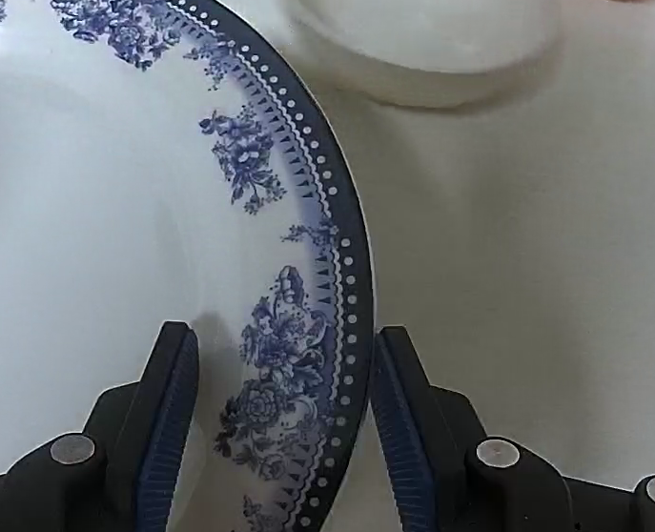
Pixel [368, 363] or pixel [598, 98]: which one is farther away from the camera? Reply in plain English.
Pixel [598, 98] is the more distant one.
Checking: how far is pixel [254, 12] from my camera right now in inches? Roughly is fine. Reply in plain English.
Pixel [254, 12] sits about 10 inches away.
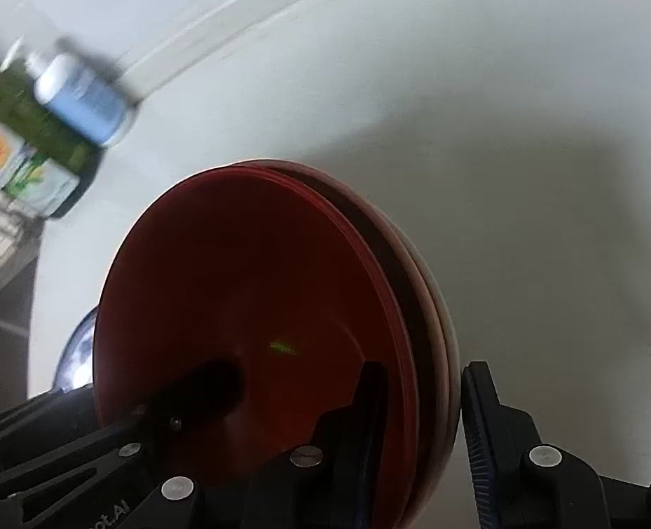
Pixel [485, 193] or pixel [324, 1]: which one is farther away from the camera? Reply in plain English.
Pixel [324, 1] is the more distant one.
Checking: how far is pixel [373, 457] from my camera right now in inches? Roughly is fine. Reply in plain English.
Pixel [373, 457] sits about 3 inches away.
